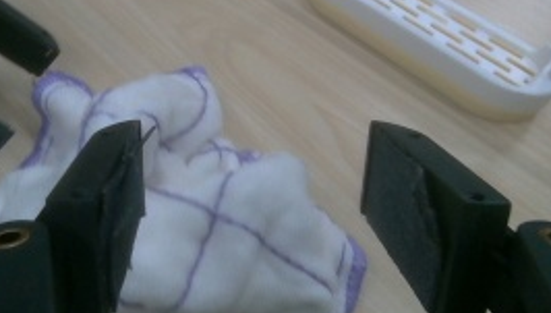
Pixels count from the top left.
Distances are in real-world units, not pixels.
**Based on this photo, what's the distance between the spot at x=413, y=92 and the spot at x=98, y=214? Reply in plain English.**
Looks like 0.240 metres.

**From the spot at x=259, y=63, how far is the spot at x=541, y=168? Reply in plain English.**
They're about 0.162 metres apart.

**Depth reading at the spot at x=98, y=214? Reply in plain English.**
Around 0.067 metres.

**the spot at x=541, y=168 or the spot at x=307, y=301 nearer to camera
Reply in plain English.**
Looks like the spot at x=307, y=301.

